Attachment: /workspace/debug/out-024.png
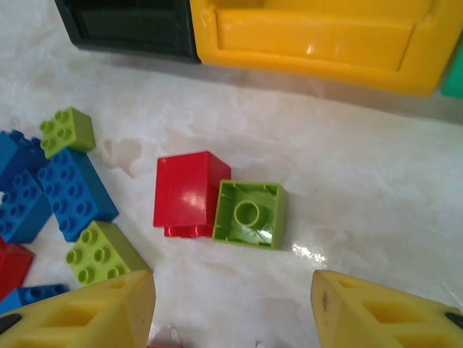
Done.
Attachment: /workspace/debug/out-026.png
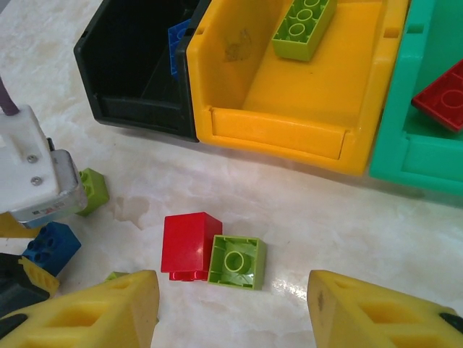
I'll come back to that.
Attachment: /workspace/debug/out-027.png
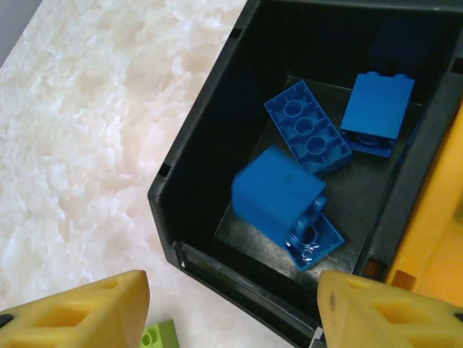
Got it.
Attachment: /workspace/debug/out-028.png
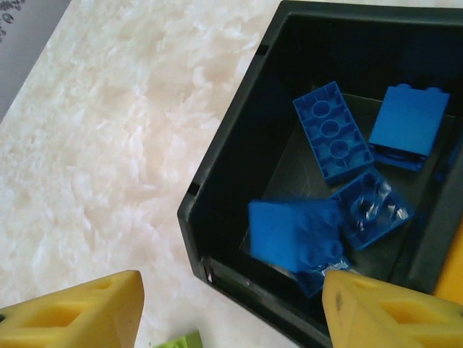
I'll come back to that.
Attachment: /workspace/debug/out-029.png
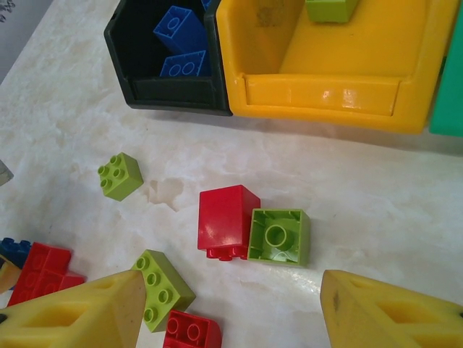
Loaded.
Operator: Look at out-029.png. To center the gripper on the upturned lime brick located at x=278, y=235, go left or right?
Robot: right
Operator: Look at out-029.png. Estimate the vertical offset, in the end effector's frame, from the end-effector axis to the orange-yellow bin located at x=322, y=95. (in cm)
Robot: up 4.3
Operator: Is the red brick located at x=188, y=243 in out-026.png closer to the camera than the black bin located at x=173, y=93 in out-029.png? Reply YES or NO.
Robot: YES
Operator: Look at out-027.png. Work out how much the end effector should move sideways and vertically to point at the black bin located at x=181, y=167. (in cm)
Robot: left 2.8 / up 0.8
